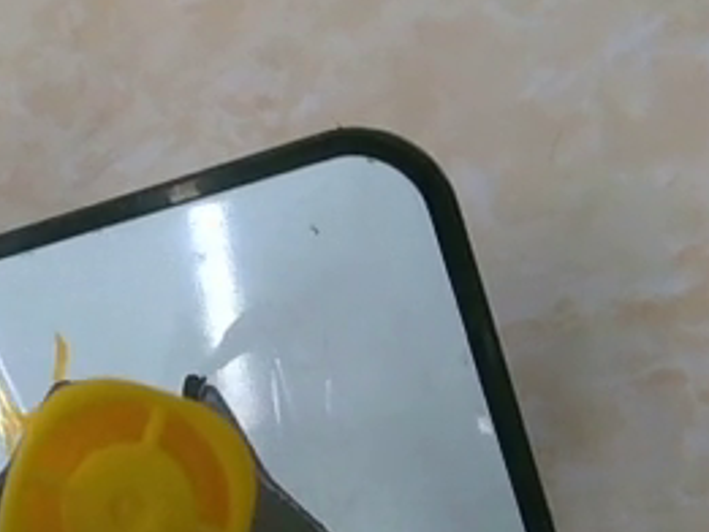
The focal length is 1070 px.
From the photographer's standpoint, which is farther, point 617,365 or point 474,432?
point 617,365

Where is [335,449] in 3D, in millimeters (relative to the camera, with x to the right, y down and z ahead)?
(-5, 39, 231)

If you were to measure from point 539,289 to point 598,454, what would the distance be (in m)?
0.055

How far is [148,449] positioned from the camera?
8.2cm

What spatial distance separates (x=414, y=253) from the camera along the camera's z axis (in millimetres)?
220

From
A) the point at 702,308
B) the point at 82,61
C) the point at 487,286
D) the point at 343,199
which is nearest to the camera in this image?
the point at 343,199

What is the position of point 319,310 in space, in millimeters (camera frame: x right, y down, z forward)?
(-8, 9, 225)

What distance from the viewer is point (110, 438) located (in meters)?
0.082

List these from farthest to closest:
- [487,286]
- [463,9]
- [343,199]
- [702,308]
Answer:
[463,9]
[487,286]
[702,308]
[343,199]

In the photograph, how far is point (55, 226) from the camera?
0.232 m

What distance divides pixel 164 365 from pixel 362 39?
0.209 metres

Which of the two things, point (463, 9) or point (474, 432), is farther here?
point (463, 9)

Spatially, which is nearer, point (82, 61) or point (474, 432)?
point (474, 432)

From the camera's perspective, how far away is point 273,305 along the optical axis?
227 mm

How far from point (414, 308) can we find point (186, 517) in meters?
0.143

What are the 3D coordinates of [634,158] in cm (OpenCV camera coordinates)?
(8.7, -3.4, 35.7)

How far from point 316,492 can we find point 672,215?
0.167 metres

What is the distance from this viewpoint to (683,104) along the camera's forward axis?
0.359 metres

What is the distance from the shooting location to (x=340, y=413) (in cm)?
22.9

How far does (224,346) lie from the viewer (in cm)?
23.0

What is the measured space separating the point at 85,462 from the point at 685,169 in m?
0.300

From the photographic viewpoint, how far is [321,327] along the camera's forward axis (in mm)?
226

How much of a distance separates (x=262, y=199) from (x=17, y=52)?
0.286m
